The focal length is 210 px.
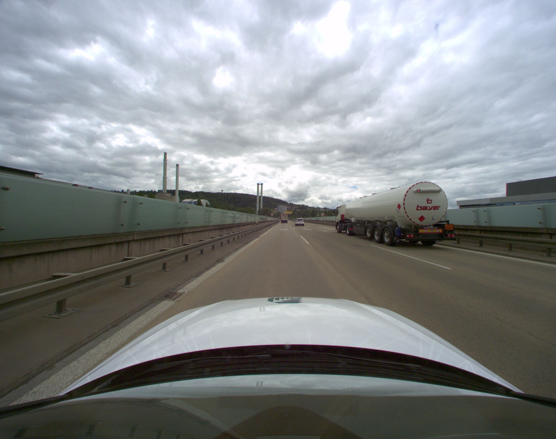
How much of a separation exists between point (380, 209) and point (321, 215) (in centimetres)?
4136

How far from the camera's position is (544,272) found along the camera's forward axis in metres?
5.70

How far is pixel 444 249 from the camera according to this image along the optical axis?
9948mm

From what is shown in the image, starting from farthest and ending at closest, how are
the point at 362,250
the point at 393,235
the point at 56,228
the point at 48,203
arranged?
the point at 393,235
the point at 362,250
the point at 56,228
the point at 48,203

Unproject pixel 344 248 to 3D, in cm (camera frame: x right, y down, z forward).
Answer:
(316, 153, 1049)

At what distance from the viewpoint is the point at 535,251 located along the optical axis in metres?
8.60

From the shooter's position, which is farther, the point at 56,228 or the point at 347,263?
the point at 347,263

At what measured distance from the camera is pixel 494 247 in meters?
9.89

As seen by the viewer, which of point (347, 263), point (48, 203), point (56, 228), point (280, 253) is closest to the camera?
point (48, 203)

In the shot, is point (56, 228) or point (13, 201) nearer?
point (13, 201)

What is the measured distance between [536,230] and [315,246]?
945 cm

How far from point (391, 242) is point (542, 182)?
79208mm

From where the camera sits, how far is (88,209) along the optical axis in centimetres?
455

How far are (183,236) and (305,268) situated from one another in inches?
216

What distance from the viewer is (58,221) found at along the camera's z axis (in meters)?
3.91

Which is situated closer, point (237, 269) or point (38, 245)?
point (38, 245)

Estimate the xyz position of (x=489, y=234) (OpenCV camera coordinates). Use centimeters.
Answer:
(969, 75, 972)

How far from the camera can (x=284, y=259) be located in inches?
312

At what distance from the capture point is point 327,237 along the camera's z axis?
17.7 m

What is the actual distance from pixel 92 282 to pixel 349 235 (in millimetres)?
17843

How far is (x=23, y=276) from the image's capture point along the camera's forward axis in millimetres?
3392

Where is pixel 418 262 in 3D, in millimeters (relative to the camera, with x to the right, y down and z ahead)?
(4764, 1510, 7232)

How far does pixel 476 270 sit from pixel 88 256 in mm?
9927
